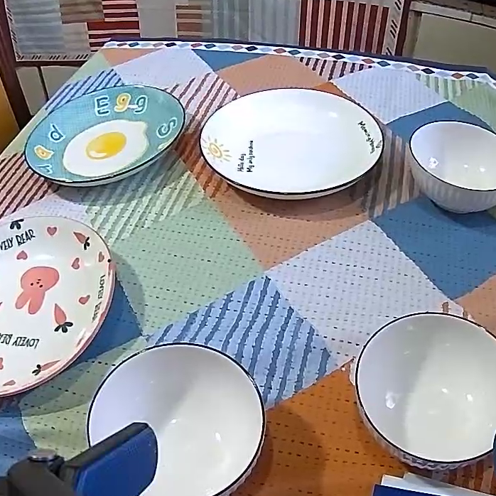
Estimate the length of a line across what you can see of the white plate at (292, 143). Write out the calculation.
Physical span ~ 20.2 cm
Edge pixels: (199, 143), (384, 143)
Span in pixels = 384 - 199 = 185 px
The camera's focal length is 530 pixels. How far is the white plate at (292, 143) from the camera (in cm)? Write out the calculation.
Depth = focal length * physical span / span in pixels = 530 * 20.2 / 185 = 57.9 cm
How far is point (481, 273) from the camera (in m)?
0.497
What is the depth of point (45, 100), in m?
1.664
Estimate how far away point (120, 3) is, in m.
1.352
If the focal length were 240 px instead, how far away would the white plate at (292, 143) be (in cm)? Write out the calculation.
Depth = focal length * physical span / span in pixels = 240 * 20.2 / 185 = 26.2 cm
